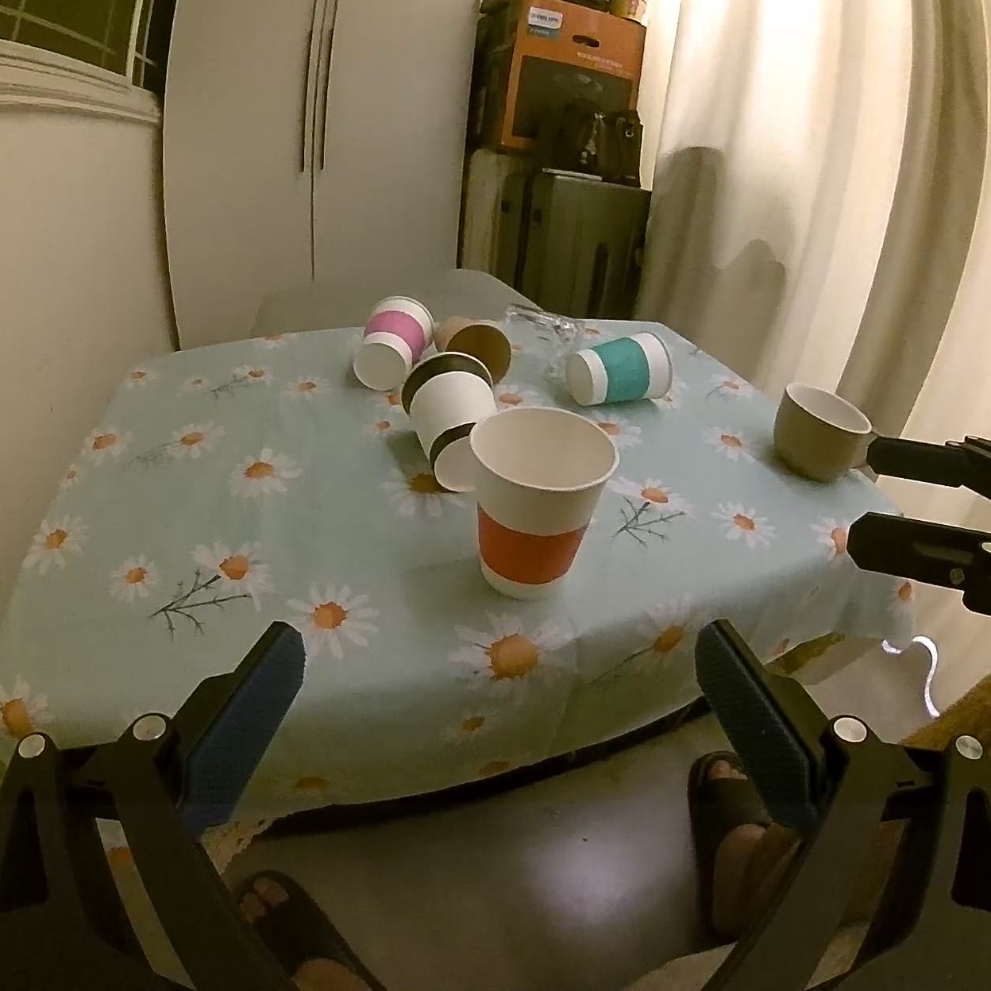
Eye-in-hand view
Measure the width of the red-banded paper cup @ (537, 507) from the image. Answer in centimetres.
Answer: 6.3 centimetres
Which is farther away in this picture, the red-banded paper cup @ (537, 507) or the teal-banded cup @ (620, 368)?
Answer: the teal-banded cup
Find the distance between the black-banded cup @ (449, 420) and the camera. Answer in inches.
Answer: 13.0 inches
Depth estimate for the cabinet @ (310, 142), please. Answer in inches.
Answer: 45.4 inches
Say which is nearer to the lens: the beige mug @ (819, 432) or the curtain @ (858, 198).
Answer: the beige mug
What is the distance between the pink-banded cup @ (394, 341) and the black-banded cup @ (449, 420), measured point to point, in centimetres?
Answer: 15.7 centimetres
